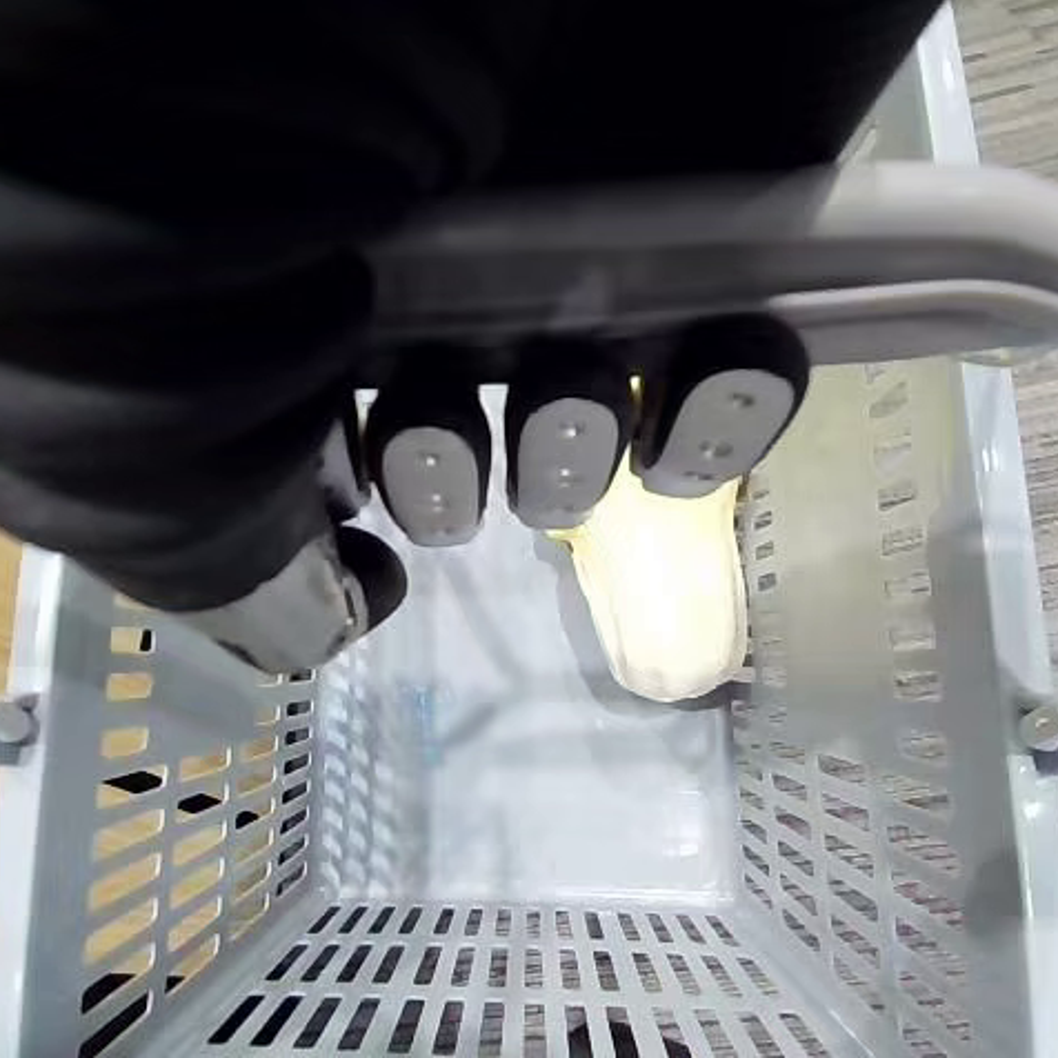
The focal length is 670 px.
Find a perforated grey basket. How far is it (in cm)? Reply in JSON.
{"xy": [441, 845], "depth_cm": 32.0}
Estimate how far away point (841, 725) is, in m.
0.208
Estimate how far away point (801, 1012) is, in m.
0.217
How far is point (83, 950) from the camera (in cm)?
17.7
